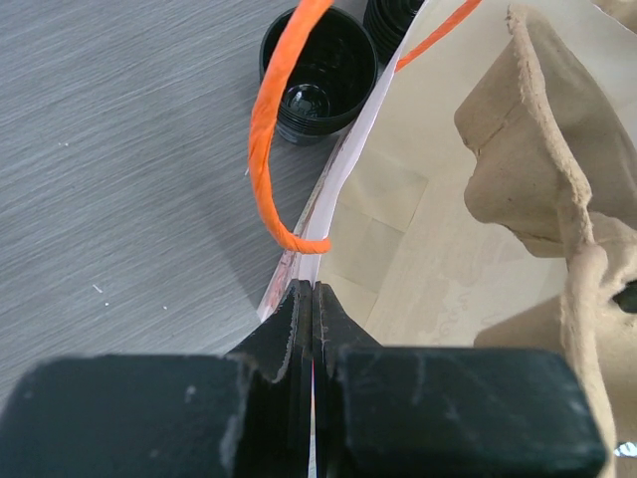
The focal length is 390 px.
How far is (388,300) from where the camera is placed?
0.391 meters

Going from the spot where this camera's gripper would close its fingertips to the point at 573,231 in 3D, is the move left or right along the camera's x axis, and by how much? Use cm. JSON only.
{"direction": "right", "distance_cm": 7.6}

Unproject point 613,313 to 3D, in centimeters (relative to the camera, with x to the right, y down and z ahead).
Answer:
(9.7, 2.4, 12.8)

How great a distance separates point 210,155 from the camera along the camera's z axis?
0.401m

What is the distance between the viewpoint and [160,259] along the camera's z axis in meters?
0.392

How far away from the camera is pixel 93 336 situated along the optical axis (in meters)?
0.382

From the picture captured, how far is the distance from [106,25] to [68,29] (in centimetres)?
3.6

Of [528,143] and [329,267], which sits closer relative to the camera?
[528,143]

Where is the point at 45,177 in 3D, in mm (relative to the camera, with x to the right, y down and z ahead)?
(-268, -62, 378)

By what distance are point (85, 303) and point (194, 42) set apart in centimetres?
28.6

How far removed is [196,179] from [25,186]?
0.531 feet

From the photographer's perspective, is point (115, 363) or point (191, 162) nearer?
point (115, 363)

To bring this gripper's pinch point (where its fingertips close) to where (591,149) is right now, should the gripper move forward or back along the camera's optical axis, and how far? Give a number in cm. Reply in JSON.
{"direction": "forward", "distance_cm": 2.3}

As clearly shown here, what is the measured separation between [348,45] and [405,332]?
0.860 ft

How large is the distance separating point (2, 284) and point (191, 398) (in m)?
0.450

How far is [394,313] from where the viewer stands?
1.267ft

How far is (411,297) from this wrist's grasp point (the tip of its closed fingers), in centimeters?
25.5

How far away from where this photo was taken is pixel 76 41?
384 millimetres

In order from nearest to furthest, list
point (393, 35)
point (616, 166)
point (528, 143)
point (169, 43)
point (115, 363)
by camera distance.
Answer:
point (115, 363), point (528, 143), point (616, 166), point (393, 35), point (169, 43)

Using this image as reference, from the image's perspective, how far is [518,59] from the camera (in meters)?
0.128

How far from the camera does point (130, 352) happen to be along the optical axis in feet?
1.270

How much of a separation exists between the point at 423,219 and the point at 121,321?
319mm

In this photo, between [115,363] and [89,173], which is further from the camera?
[89,173]

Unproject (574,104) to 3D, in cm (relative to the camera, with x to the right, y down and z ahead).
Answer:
(11.4, -6.1, 17.2)

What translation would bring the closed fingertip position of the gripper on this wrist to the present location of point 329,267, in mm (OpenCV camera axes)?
(14, 8, 243)

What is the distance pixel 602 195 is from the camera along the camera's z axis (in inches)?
6.70

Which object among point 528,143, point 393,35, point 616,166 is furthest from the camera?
point 393,35
